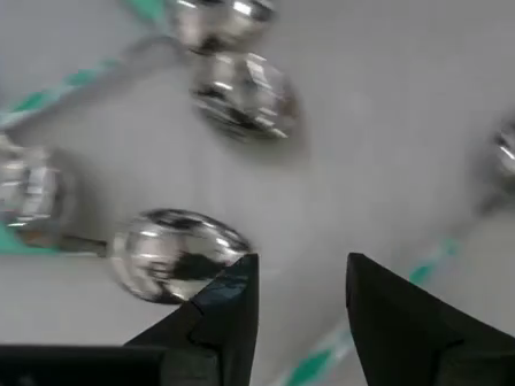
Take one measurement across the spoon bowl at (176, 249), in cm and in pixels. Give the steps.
Actual size ≈ 4.5 cm
Edges: (123, 287), (213, 219)
Size in the image = √((213 - 123)² + (287 - 219)²) = 113 px
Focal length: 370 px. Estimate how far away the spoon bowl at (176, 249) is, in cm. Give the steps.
Distance = focal length · actual size / size in the image = 370 · 4.5 / 113 = 14.7 cm
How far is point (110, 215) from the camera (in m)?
0.16
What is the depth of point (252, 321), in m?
0.09
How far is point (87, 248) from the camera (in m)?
0.16
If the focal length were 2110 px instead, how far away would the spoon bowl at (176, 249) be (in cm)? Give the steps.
Distance = focal length · actual size / size in the image = 2110 · 4.5 / 113 = 84.0 cm
